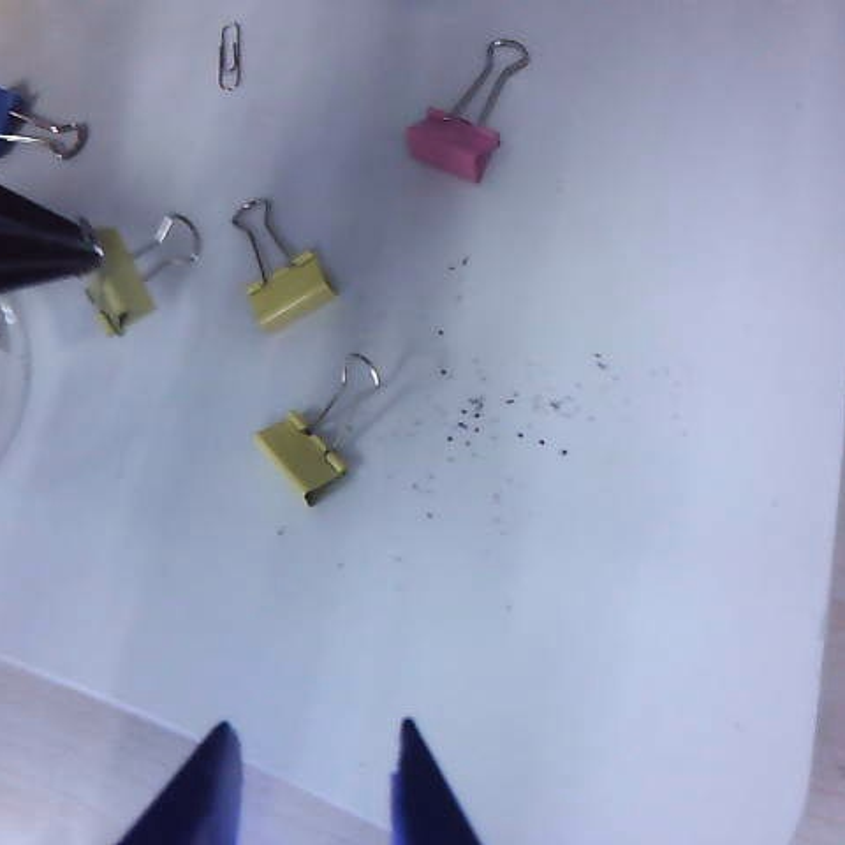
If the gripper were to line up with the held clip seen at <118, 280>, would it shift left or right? left
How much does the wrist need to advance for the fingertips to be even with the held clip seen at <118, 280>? 0.139 metres
